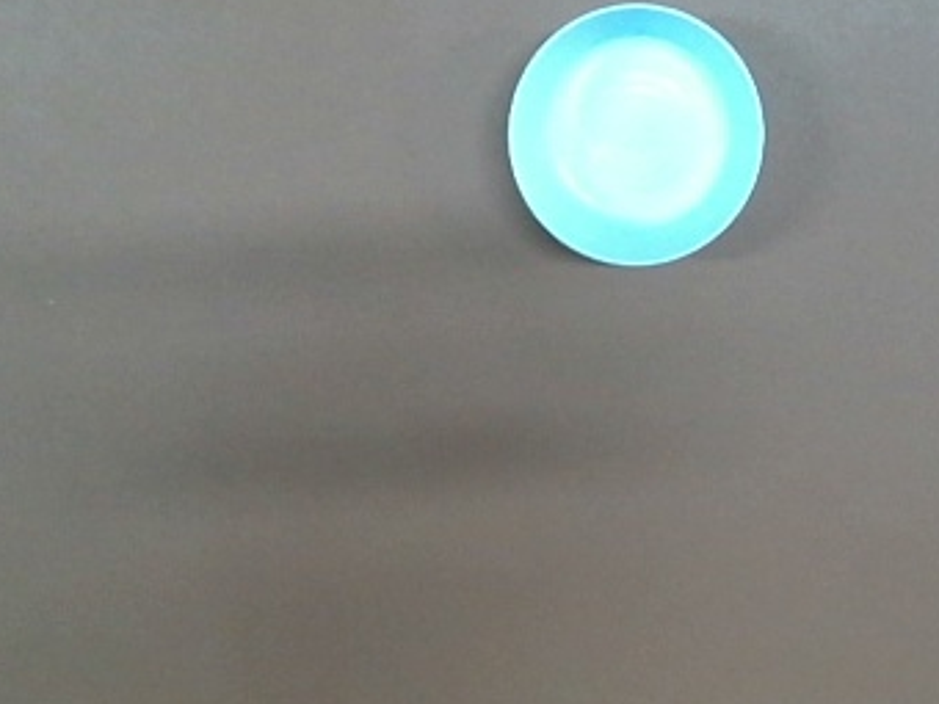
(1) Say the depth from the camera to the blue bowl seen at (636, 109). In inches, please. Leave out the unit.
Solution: 20.7
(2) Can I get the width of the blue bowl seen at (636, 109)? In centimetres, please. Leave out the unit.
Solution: 12.2
